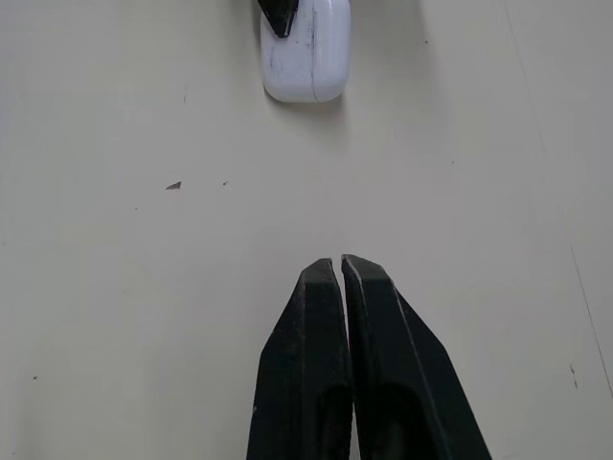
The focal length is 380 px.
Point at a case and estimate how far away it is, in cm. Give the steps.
Location: (306, 53)
Endpoints: (261, 51), (349, 51)
Apparent size = 349 - 261 = 88 px
Real size ≈ 4.2 cm
Depth = focal length × real size / apparent size = 380 × 4.2 / 88 = 18.1 cm
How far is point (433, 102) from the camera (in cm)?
22.0
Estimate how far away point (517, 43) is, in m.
0.260
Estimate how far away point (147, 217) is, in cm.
16.1
